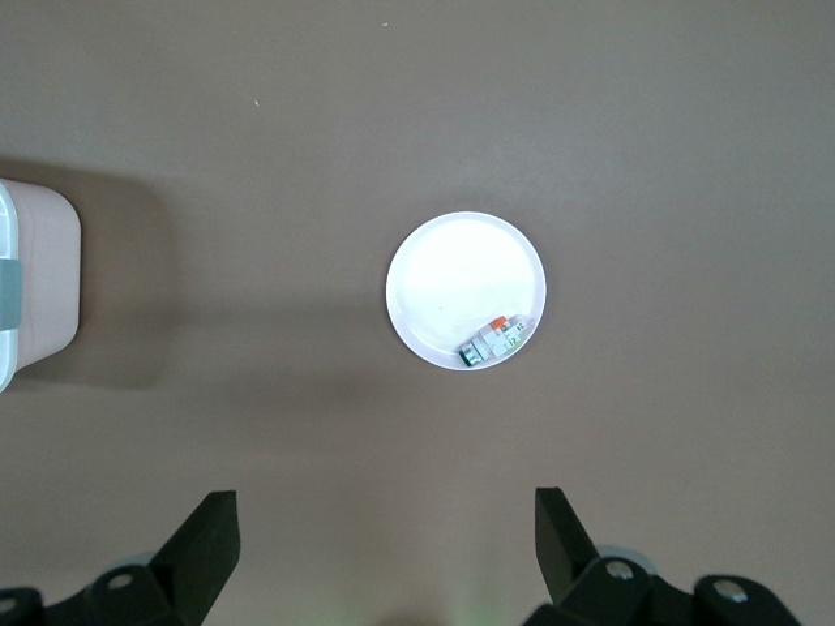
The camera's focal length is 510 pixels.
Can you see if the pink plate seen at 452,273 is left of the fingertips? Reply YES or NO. NO
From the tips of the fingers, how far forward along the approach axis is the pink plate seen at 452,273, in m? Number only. 0.440
